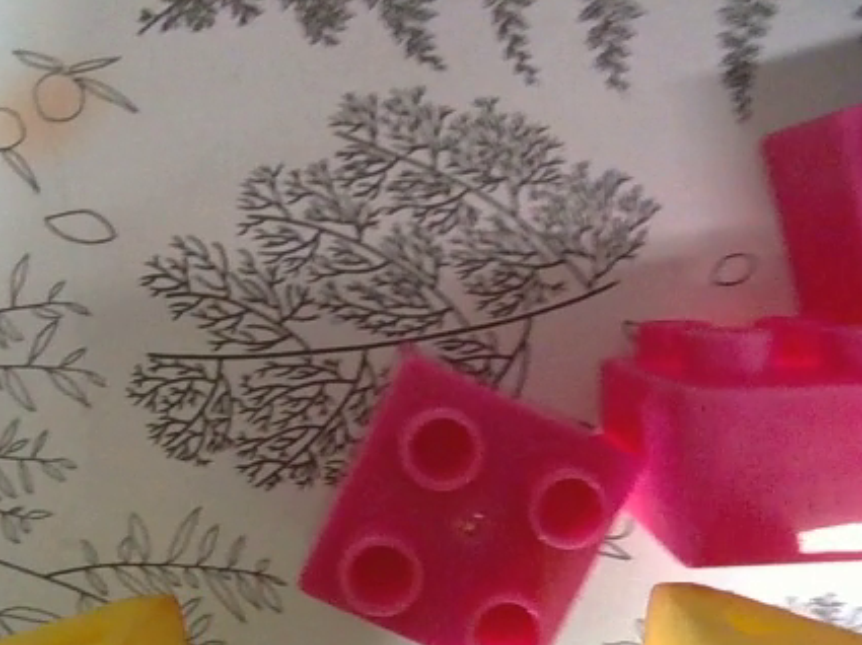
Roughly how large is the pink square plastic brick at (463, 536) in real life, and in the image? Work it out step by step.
Real size ≈ 3.0 cm
Endpoints: (416, 640), (523, 405)
Size in the image = √((523 − 416)² + (640 − 405)²) = 258 px
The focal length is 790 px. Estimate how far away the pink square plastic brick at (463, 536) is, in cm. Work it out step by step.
Distance from the camera = focal length × real size / size in the image = 790 × 3.0 / 258 = 9.2 cm
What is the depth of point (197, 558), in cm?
11.2
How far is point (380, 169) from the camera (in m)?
0.109
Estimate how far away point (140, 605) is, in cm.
8.7
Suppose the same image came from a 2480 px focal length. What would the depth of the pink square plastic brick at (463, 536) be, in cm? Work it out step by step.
Distance from the camera = focal length × real size / size in the image = 2480 × 3.0 / 258 = 28.8 cm
